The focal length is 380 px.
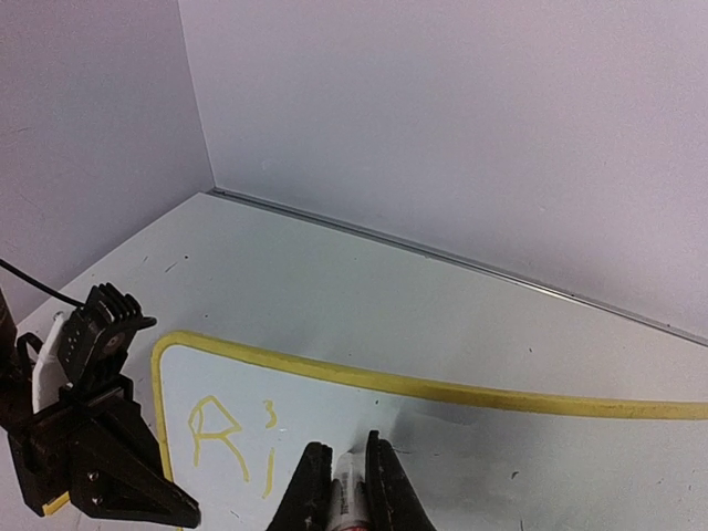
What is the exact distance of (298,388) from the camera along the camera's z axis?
138mm

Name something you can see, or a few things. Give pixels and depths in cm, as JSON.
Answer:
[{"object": "white marker", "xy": [352, 496], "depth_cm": 7.3}]

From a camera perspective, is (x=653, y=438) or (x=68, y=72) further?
(x=68, y=72)

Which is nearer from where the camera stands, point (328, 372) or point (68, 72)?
point (328, 372)

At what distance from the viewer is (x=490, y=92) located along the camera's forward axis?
15.01 inches

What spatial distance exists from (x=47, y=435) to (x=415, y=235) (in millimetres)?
511

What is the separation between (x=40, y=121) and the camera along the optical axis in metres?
0.41

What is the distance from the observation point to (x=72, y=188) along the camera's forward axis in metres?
0.50

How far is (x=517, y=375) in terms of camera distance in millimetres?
357

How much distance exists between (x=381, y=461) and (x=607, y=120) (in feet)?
1.36

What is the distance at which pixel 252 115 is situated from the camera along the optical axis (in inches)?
23.59

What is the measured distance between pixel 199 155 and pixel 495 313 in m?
0.62

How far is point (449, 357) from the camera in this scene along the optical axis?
0.38m

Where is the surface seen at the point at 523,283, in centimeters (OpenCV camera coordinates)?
(23.8, 2.3, 47.1)

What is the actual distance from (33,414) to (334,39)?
506mm

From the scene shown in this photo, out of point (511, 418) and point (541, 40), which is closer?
point (511, 418)

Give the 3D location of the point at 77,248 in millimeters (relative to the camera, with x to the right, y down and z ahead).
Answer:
(-451, -31, 534)

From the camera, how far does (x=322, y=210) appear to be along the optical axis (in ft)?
2.10
